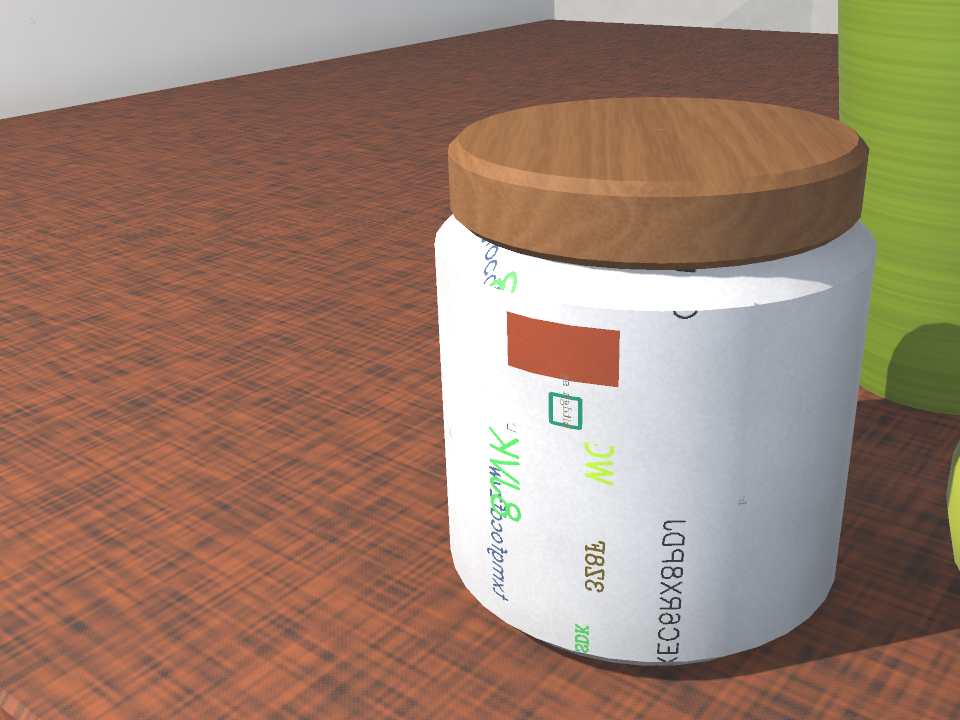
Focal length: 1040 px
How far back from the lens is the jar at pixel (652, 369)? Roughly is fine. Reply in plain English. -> The jar at pixel (652, 369) appears at a camera distance of 0.17 meters.
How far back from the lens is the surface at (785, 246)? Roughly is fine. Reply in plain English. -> The surface at (785, 246) appears at a camera distance of 0.17 meters.
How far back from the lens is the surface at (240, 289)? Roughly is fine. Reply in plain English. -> The surface at (240, 289) appears at a camera distance of 0.41 meters.
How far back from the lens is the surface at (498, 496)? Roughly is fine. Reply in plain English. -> The surface at (498, 496) appears at a camera distance of 0.20 meters.
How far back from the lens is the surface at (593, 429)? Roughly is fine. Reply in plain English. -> The surface at (593, 429) appears at a camera distance of 0.18 meters.
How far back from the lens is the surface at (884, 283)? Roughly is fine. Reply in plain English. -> The surface at (884, 283) appears at a camera distance of 0.29 meters.
